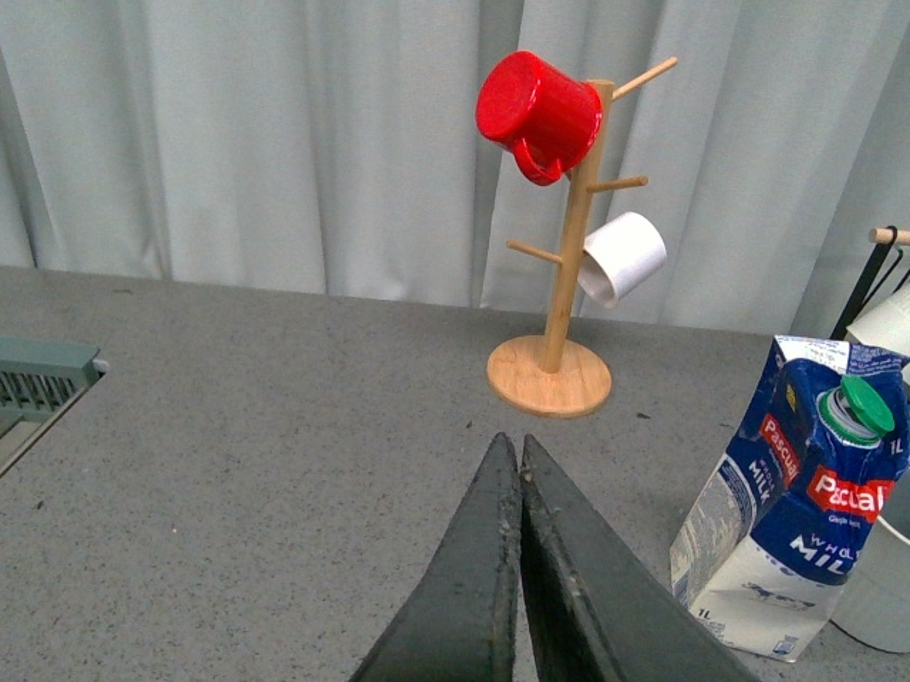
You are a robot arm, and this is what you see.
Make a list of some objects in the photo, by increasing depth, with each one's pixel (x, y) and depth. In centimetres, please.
blue and white carton: [768, 547]; 30.0 cm
red mug: [549, 120]; 40.5 cm
white mug: [624, 252]; 51.3 cm
white cylindrical container: [887, 324]; 51.7 cm
black metal rack: [869, 283]; 55.3 cm
gray-green plastic crate: [40, 380]; 58.4 cm
wooden mug rack: [549, 374]; 59.2 cm

